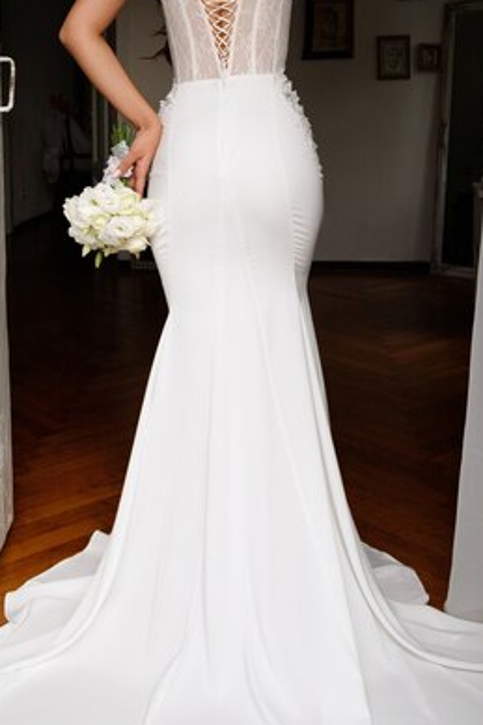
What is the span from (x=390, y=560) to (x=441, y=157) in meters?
5.10

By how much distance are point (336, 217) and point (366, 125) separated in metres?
0.67

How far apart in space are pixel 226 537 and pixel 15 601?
2.01ft

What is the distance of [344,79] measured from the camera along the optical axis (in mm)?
7272

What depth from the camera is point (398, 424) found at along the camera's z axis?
385 centimetres

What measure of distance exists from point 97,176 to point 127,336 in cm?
315

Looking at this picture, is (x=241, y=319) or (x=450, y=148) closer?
(x=241, y=319)

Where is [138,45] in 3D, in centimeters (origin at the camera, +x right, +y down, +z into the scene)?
(-71, -218, 718)

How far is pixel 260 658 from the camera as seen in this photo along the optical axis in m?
1.97

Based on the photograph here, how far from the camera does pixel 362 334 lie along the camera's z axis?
5.36 m

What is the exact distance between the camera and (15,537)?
280cm

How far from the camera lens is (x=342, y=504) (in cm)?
211

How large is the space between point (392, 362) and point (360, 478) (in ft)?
5.23

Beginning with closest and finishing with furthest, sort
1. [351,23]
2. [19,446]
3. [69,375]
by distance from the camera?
[19,446] → [69,375] → [351,23]

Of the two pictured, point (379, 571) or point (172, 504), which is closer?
point (172, 504)

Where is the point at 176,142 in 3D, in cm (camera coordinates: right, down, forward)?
(-13, -42, 203)

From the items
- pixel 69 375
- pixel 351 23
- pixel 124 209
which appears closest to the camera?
pixel 124 209

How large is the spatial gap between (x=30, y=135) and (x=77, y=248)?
175 centimetres

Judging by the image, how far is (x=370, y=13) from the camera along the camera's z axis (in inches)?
282

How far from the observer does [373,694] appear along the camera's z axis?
1.98 m

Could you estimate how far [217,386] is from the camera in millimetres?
2063

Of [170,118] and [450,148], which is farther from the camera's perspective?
[450,148]

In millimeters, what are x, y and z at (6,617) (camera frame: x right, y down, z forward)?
(-509, 550, 2345)
